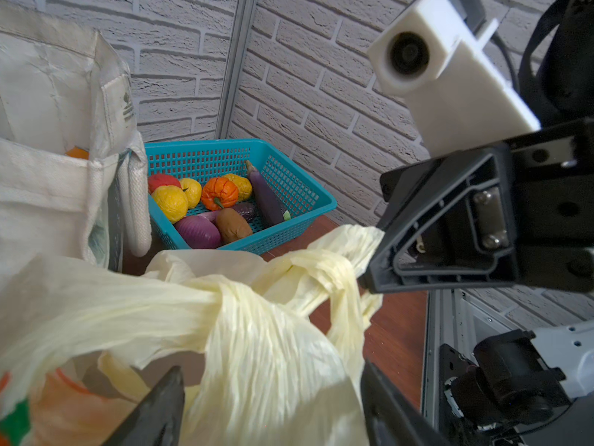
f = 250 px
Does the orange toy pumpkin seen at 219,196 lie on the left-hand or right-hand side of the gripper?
left
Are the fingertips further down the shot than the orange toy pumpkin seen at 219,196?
yes
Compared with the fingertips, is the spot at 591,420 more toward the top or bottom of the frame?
bottom
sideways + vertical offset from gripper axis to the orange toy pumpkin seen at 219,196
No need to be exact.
left 104 mm, down 78 mm
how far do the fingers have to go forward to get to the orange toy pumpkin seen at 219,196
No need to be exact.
~422 mm
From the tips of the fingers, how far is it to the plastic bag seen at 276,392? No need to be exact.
~7 mm
